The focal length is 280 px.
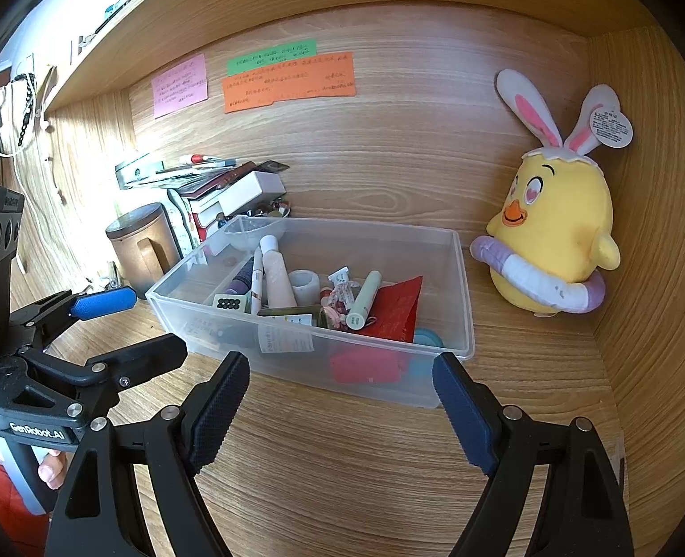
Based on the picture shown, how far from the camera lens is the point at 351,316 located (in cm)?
21.9

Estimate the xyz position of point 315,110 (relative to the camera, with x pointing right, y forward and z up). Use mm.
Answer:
(-36, 323, 228)

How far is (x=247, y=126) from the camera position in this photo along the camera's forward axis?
358mm

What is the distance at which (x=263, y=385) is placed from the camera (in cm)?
21.3

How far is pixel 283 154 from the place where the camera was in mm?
373

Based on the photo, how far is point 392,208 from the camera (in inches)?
14.80

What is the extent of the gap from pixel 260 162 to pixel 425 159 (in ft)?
0.80

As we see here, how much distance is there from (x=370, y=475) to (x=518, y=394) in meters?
0.14

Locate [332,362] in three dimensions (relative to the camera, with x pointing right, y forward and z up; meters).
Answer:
(-0.006, 0.177, -0.056)

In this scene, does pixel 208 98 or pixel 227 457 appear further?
pixel 208 98

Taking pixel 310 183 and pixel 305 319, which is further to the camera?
pixel 310 183

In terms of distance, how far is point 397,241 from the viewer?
0.921ft

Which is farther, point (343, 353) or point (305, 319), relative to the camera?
point (305, 319)

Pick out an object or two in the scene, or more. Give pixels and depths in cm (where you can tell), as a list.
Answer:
- brown lidded mug (142,248): 25.1 cm
- pale green stick (365,302): 23.9 cm
- red packet (400,311): 22.6 cm
- clear plastic bin (465,302)
- pink tube (276,279): 26.9 cm

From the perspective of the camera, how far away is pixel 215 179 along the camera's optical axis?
0.35 m

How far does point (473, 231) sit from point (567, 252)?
0.18 metres

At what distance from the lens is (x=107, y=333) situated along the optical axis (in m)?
0.26

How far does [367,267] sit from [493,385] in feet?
0.60
